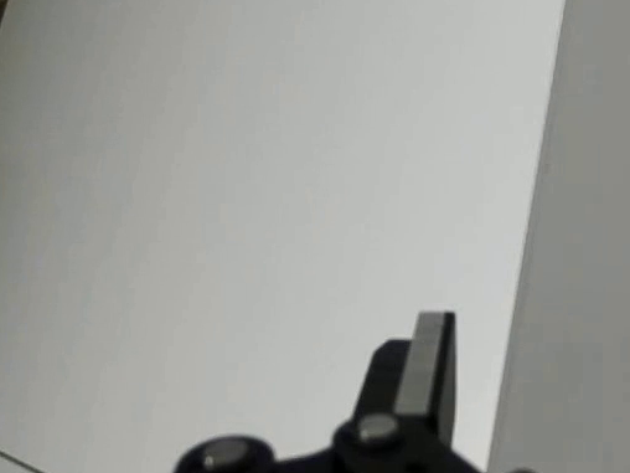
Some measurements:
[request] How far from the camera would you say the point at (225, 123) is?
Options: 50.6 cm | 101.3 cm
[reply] 50.6 cm
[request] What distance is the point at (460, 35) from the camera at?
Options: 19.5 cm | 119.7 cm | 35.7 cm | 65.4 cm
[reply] 35.7 cm
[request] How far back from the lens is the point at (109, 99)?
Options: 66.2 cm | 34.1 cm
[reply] 66.2 cm
